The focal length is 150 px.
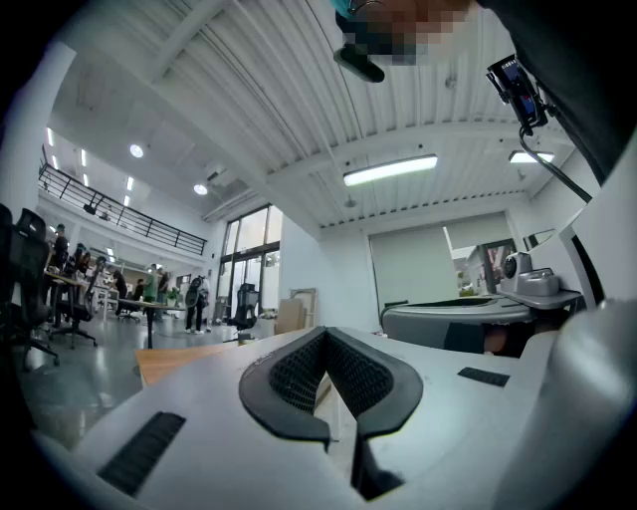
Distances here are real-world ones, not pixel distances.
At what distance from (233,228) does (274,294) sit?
373.6 centimetres

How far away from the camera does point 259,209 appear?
5.537 meters

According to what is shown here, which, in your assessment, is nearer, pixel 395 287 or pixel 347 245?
pixel 395 287

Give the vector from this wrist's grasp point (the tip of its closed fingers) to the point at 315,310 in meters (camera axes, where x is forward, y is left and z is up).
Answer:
(3.011, 0.167, -1.157)

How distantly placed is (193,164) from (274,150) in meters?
4.609

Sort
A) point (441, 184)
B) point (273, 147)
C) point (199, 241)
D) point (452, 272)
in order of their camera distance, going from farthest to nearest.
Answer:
point (199, 241), point (452, 272), point (441, 184), point (273, 147)

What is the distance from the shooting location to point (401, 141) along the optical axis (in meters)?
1.374

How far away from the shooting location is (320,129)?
128.3cm

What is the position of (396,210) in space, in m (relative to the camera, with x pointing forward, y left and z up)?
(3.046, -1.622, 0.948)

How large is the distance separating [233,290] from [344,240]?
4143mm

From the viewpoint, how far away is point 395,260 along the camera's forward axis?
3.045 m

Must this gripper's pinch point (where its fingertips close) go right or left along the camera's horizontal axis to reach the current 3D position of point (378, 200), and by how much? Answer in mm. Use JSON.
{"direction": "right", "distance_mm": 1081}

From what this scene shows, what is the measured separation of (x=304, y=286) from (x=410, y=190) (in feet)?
9.878

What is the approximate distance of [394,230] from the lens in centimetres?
322.8

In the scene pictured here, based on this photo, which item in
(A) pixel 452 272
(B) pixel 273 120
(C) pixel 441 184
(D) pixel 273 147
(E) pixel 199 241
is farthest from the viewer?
(E) pixel 199 241

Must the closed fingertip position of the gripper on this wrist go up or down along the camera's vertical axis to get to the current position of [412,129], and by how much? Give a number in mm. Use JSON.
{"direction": "up", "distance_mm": 1479}

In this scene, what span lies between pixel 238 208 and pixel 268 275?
3.209 meters

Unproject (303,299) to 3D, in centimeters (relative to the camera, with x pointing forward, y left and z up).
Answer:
(333.0, 43.9, -103.2)

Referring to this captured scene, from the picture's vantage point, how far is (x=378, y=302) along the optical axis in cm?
290.2

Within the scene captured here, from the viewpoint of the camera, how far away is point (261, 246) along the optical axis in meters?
4.764

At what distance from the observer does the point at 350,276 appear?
317.6cm

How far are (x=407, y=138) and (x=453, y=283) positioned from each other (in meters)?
2.803

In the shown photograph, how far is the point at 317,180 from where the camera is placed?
2.201 metres

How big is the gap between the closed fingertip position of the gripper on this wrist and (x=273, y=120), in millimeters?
1964

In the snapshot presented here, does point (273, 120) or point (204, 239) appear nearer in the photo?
point (273, 120)

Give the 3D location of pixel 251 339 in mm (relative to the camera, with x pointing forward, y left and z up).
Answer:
(1223, 663, -796)

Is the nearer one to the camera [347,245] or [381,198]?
[381,198]
